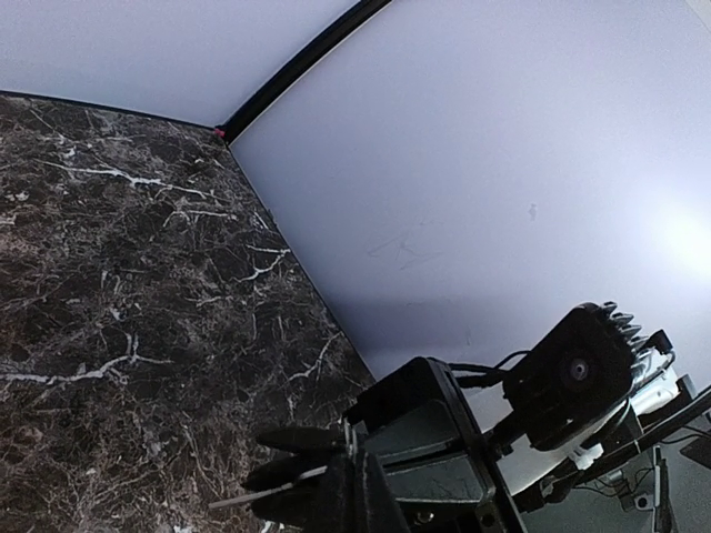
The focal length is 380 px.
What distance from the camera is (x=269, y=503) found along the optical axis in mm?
92

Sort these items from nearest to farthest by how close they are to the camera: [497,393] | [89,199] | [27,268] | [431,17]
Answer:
[497,393] → [27,268] → [89,199] → [431,17]

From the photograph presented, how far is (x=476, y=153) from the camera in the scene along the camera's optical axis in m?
0.621

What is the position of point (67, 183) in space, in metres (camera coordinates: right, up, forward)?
(-0.321, 0.097, 0.350)

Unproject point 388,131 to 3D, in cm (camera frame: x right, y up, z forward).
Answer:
(7.8, 25.4, 67.6)

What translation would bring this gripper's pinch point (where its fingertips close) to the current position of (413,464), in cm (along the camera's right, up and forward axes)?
(2.0, -1.3, 2.5)

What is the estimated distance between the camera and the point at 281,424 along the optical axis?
16.91 inches

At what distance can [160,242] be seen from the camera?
436mm

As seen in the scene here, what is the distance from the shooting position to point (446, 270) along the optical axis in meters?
0.668

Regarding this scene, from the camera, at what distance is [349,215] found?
72.6cm

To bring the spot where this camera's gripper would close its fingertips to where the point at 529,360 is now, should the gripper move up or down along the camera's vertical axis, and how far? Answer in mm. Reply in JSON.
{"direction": "up", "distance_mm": 21}

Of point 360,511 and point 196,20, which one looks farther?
point 196,20

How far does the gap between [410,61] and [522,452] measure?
687mm

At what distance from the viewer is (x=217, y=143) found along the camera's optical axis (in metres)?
0.689

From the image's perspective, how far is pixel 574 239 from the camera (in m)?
0.573

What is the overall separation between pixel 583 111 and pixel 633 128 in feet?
0.322

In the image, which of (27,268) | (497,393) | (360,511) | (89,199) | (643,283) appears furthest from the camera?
(643,283)

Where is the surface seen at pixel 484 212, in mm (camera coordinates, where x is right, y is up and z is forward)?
(240, 97, 629)

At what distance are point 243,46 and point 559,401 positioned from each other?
692 millimetres

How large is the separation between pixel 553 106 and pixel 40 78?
80.2cm

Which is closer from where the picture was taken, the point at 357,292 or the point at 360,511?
the point at 360,511

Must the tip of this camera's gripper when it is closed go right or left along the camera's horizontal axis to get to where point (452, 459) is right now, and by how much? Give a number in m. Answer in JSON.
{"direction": "right", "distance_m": 0.036}

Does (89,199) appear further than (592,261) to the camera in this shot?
No

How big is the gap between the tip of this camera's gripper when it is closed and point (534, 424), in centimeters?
6.6

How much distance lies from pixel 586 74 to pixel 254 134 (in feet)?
2.224

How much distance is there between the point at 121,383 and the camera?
296 millimetres

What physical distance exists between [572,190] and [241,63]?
63.4 cm
